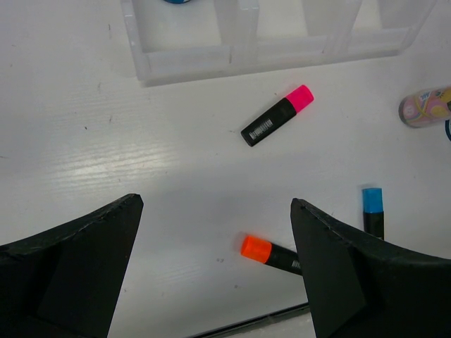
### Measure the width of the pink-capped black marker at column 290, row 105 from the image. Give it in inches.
1.0

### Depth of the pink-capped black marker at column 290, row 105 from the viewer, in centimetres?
34.6

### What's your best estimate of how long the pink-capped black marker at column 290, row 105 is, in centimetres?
10.6

